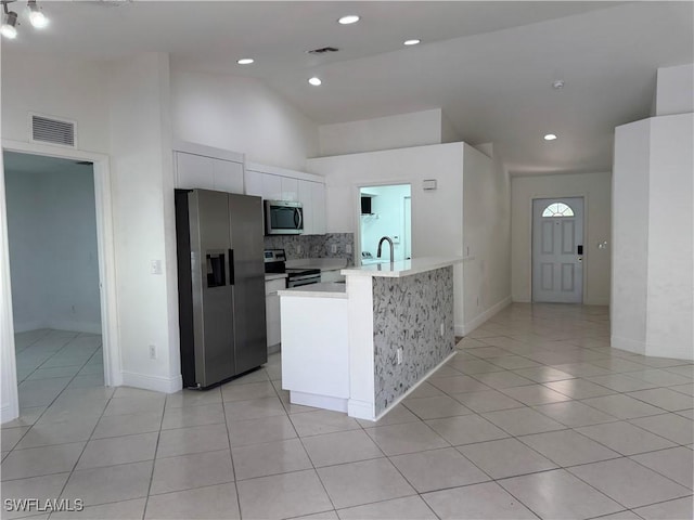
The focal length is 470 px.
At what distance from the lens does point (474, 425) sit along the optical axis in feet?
10.5

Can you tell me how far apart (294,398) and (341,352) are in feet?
1.94

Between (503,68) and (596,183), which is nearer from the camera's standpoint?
(503,68)

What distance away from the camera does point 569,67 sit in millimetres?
4910

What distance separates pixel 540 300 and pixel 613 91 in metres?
4.52

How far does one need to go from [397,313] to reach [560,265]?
620 centimetres

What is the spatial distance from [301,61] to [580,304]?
6.63 metres

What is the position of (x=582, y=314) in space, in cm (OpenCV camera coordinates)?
(375, 87, 745)

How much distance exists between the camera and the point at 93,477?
2.59m

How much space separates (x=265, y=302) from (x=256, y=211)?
0.89 metres

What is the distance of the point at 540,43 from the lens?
15.0 ft

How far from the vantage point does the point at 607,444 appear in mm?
2883

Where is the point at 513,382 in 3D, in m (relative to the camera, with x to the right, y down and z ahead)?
(1.45, 1.08, 4.09)

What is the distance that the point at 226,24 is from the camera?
3.38 m

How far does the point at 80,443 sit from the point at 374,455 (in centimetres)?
190

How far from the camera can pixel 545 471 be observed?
257 cm

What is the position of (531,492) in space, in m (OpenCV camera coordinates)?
(0.94, 1.18, 2.37)

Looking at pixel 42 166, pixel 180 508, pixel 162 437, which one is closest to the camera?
pixel 180 508

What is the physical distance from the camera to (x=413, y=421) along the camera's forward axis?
10.8ft

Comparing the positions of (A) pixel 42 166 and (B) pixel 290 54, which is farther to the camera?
(A) pixel 42 166

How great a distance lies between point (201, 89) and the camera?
16.0ft

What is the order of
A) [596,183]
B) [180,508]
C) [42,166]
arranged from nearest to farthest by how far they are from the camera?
[180,508]
[42,166]
[596,183]
